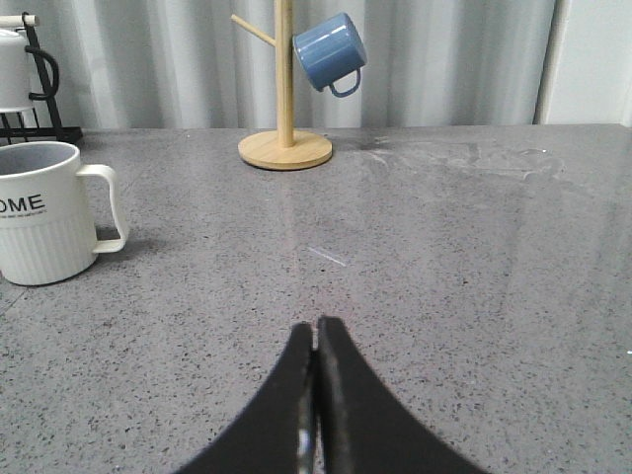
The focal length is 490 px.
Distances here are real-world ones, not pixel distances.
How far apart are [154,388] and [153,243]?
18.6cm

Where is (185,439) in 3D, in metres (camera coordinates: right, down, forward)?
(-0.068, 0.115, 0.263)

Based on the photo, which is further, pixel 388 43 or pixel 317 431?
pixel 388 43

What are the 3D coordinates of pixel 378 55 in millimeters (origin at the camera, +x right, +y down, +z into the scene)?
(102, -263, 756)

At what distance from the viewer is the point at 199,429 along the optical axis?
0.27 m

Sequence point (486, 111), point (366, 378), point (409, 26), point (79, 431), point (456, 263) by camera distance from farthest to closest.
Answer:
point (486, 111) → point (409, 26) → point (456, 263) → point (79, 431) → point (366, 378)

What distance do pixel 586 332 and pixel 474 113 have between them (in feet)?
1.76

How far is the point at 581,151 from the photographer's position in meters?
0.66

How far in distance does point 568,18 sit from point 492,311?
1.800ft

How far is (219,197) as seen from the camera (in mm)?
542

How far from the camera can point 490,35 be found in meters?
0.74

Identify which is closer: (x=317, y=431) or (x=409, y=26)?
(x=317, y=431)

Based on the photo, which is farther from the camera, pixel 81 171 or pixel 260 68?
pixel 260 68

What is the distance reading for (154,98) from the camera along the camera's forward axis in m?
0.79

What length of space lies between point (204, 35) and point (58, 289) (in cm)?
48.5

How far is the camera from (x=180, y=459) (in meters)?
0.25

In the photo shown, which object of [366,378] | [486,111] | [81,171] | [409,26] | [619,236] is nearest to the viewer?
[366,378]

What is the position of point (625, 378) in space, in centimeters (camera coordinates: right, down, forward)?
(18.9, 9.2, 29.6)

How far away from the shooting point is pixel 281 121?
0.64 m

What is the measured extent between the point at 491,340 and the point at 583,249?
0.17m

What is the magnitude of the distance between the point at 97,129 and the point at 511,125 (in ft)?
2.15

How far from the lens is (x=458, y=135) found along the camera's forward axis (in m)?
0.73

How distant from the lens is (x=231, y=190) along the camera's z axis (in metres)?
0.56
